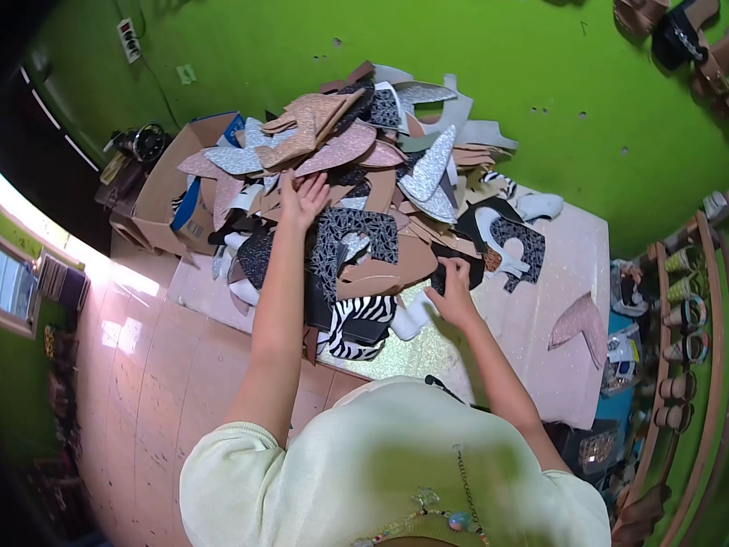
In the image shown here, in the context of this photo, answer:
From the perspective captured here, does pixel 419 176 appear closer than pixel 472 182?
Yes

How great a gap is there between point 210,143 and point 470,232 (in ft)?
2.896

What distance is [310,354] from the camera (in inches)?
22.39

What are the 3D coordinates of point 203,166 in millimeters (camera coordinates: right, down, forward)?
(-389, -247, 548)

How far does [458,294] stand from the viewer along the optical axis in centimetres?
45.7

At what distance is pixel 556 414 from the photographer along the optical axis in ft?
1.605

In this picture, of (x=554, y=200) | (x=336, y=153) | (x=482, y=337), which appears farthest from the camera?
(x=554, y=200)

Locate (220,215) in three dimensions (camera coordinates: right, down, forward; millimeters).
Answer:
(-343, -133, 590)

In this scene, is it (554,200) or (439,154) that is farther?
(554,200)

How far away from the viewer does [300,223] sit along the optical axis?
444 mm

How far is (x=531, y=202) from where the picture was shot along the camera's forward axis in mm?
625

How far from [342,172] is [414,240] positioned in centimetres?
21.3

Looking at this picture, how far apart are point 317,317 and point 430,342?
0.242m

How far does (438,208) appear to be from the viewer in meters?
0.532

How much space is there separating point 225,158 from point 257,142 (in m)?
0.089

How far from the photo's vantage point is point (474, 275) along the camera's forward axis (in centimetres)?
58.7

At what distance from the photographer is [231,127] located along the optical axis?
60.4 centimetres

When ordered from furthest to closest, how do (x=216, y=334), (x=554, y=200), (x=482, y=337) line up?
(x=216, y=334) → (x=554, y=200) → (x=482, y=337)

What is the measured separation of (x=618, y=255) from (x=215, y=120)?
1411 millimetres

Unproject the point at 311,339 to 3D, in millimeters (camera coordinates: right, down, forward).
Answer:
(-113, 137, 571)

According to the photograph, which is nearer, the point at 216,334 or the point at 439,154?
the point at 439,154

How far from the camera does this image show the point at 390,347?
22.85 inches

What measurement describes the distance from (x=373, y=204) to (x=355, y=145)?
125 mm
